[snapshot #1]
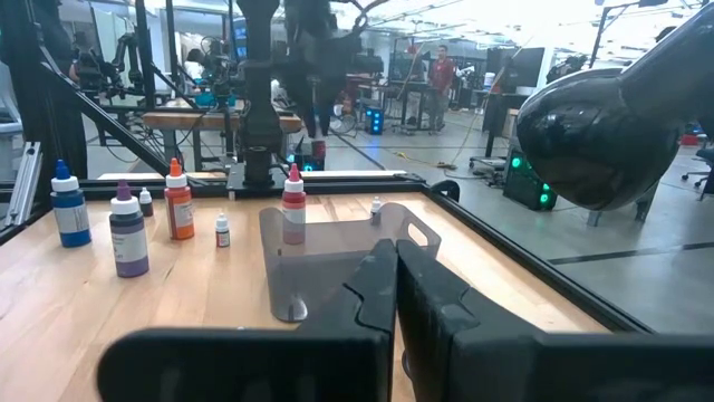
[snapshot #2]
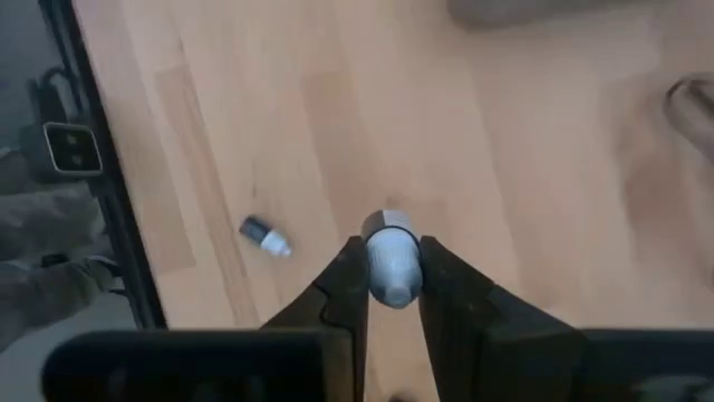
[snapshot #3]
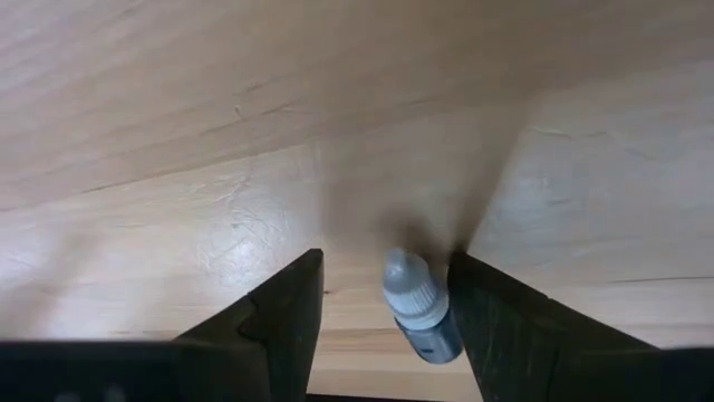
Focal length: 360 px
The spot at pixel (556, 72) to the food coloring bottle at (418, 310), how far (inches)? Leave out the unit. 2.8
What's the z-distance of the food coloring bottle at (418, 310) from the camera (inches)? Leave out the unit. 4.1
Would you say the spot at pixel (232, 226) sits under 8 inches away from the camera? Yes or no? Yes
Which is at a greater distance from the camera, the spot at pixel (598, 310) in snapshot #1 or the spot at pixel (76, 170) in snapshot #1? spot at pixel (76, 170) in snapshot #1
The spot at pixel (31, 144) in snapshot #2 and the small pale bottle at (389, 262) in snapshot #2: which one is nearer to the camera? small pale bottle at (389, 262) in snapshot #2
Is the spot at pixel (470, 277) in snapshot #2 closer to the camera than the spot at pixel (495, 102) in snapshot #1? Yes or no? Yes
